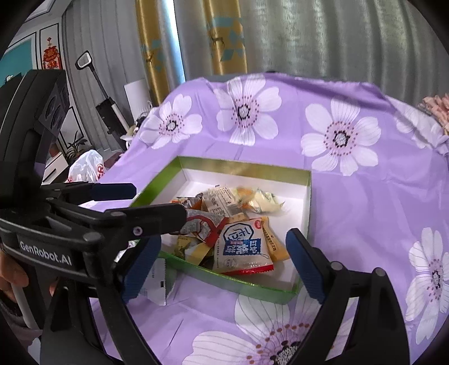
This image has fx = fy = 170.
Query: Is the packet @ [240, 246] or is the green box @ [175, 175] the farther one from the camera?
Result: I think the green box.
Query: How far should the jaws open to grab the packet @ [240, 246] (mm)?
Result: 65 mm or so.
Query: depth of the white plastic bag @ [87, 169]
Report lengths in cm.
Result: 64.1 cm, roughly.
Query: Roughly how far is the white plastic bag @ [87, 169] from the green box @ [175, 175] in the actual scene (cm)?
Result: Close to 63.3 cm.
